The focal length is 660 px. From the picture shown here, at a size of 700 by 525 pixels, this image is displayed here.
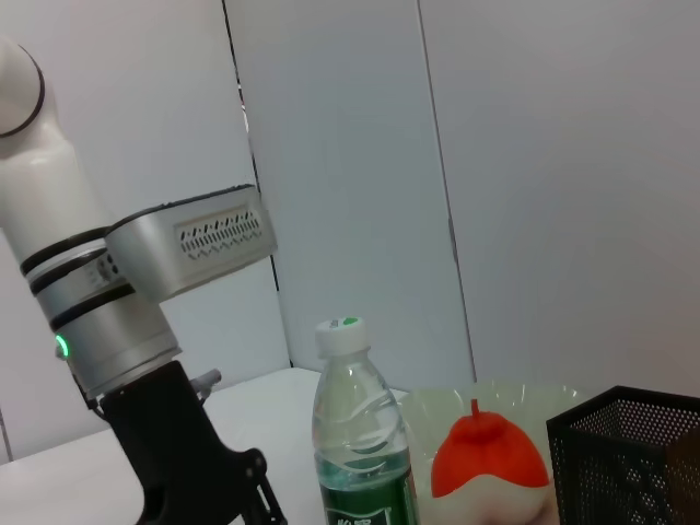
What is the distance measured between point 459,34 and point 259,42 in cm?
37.4

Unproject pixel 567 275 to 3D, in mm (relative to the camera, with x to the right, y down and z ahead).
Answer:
(189, 9, 598)

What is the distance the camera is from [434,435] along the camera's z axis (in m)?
0.612

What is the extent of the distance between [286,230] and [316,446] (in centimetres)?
58.6

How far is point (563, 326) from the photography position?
61.4 cm

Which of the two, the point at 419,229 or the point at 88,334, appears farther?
the point at 419,229

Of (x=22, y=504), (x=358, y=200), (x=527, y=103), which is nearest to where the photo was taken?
(x=527, y=103)

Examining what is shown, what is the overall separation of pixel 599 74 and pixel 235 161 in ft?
1.925

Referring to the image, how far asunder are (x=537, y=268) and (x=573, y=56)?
19.0 cm

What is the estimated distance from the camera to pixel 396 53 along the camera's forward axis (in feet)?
2.323

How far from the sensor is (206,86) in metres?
0.955

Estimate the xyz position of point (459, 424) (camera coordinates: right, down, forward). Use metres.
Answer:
(0.079, 0.123, 0.509)

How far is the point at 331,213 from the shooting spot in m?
0.871

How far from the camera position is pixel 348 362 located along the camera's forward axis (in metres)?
0.403

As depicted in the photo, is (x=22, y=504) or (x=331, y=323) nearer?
(x=331, y=323)

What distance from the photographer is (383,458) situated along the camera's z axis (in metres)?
0.398

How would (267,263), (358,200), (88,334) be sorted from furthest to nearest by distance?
(267,263) > (358,200) > (88,334)

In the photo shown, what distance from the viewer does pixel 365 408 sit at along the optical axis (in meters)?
0.402

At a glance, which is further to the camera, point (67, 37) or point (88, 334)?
point (67, 37)

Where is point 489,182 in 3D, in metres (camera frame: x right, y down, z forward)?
(0.129, -0.080, 0.645)

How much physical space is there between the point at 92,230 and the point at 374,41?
1.451 feet

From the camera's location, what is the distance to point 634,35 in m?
0.503

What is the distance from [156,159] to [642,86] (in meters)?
0.643
